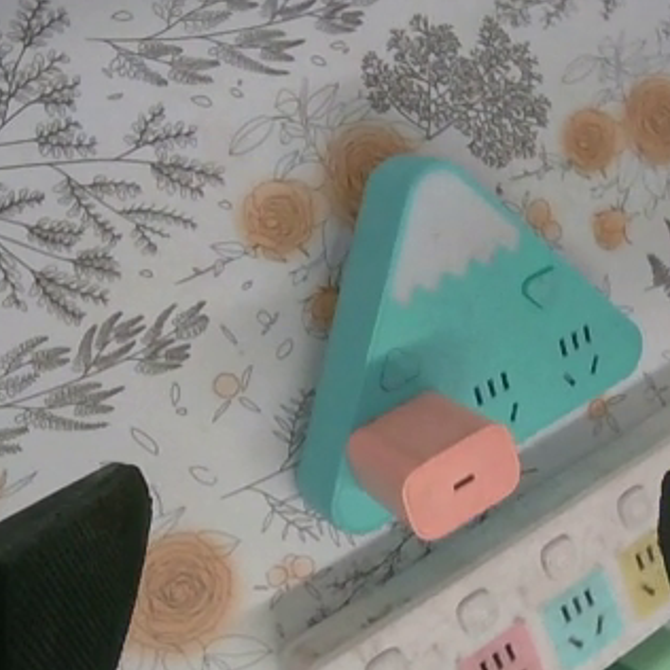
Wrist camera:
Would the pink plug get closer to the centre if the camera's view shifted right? yes
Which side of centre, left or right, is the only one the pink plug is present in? right
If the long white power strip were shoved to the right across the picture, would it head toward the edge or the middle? the edge
